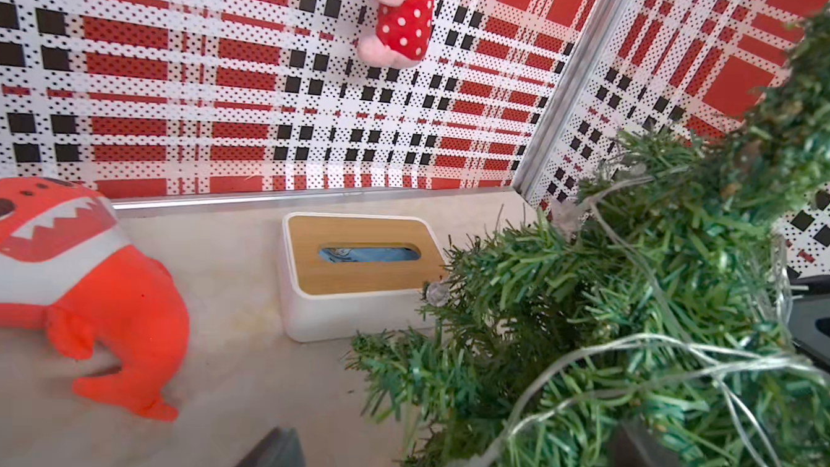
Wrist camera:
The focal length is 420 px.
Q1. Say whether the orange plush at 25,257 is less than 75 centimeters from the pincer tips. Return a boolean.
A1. True

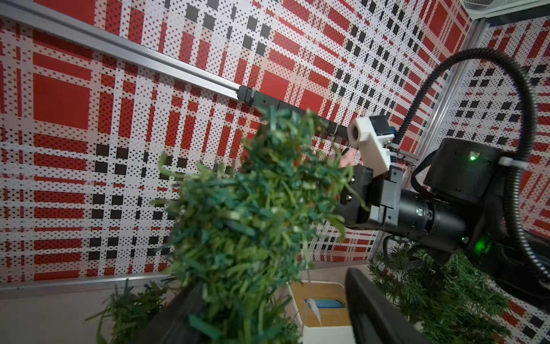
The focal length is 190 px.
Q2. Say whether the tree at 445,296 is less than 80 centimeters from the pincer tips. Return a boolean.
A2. True

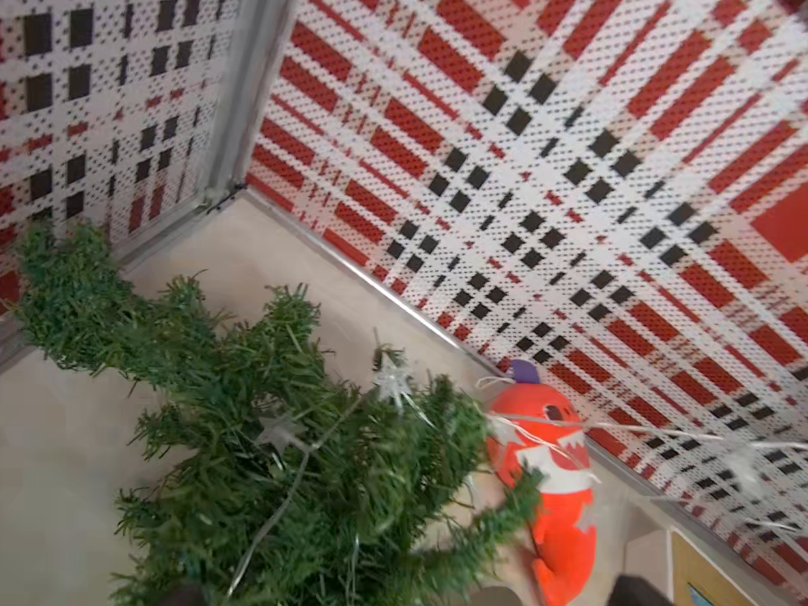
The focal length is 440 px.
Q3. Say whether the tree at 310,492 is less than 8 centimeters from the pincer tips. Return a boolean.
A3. False

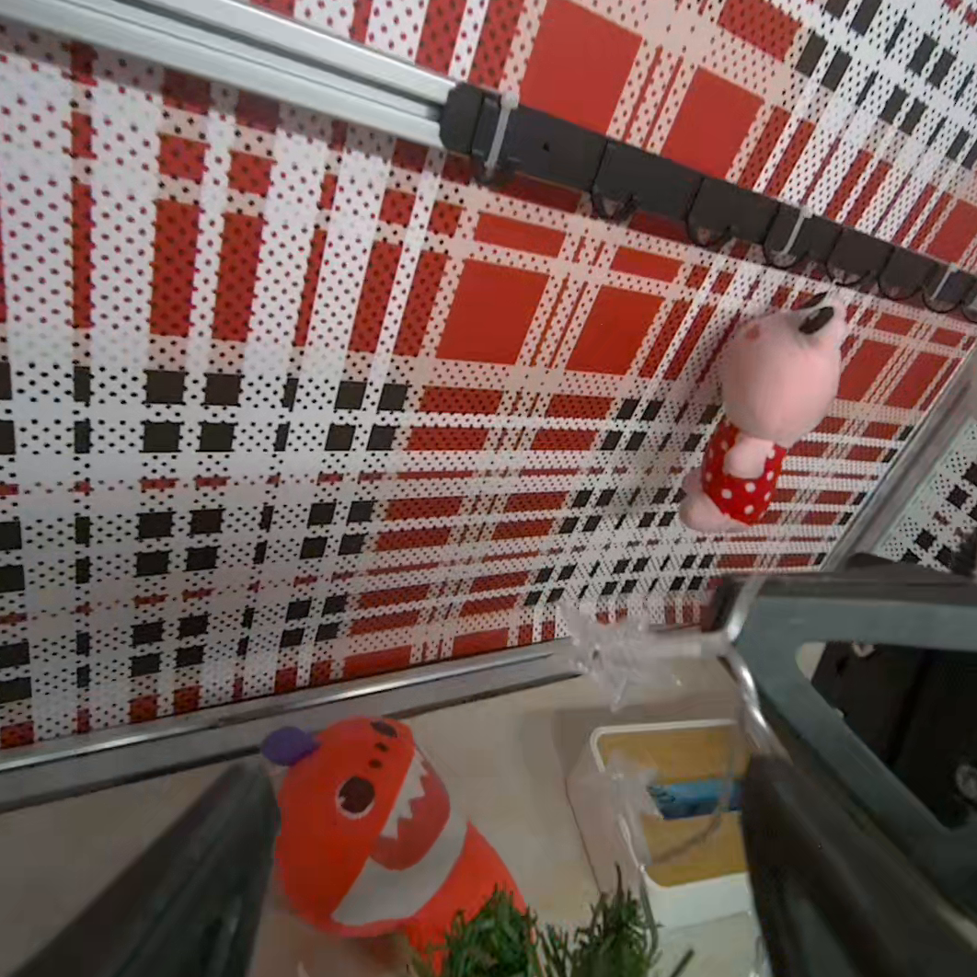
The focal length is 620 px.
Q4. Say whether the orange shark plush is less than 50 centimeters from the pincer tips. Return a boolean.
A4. True

